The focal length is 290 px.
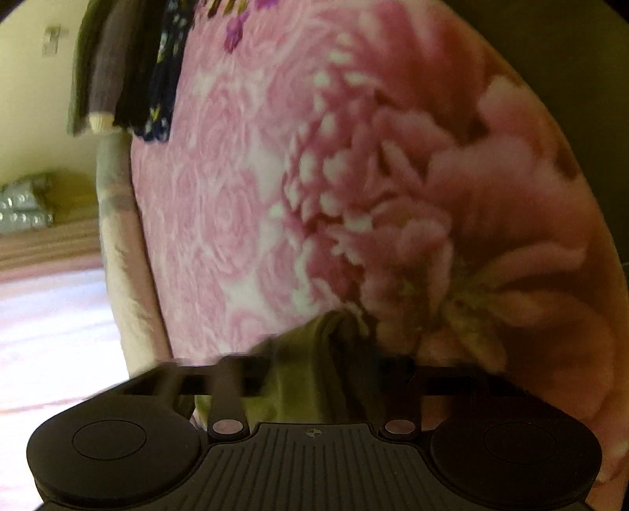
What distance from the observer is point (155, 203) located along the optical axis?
1.779ft

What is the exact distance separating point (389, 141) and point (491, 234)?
0.065 m

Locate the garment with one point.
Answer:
(310, 361)

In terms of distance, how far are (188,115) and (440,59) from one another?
1.146 ft

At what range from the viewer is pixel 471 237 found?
0.350 ft

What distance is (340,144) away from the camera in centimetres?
15.1

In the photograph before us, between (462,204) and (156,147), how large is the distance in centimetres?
58.9

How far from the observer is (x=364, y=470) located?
0.046 m

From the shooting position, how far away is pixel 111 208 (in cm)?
66.9

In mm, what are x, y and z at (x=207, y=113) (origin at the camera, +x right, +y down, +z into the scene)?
(-122, -183, 285)

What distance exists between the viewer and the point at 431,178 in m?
0.116

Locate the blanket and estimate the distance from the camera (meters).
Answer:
[243,204], 0.244 meters

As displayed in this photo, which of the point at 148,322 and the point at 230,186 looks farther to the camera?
the point at 148,322

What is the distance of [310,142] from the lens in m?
0.169

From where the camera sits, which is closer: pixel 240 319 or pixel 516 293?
pixel 516 293

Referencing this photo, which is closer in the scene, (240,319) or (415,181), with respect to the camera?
(415,181)

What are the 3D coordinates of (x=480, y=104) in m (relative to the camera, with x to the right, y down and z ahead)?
(0.067, -0.068, 0.090)

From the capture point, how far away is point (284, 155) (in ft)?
0.625

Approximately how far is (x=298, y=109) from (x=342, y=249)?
0.097 meters
